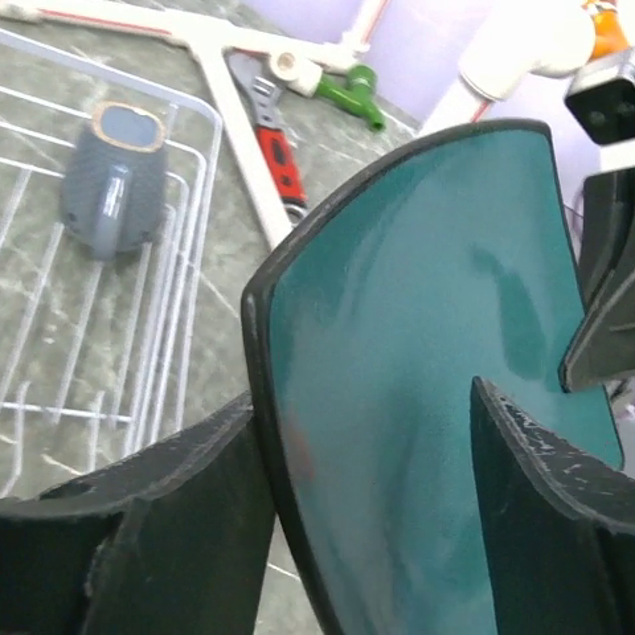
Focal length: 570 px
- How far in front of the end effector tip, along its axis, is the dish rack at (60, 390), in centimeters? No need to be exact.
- Around 12 cm
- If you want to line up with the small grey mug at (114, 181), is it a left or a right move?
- Left
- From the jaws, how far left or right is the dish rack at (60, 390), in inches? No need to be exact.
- 9 in left
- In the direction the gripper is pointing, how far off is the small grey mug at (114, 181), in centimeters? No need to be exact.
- Around 22 cm
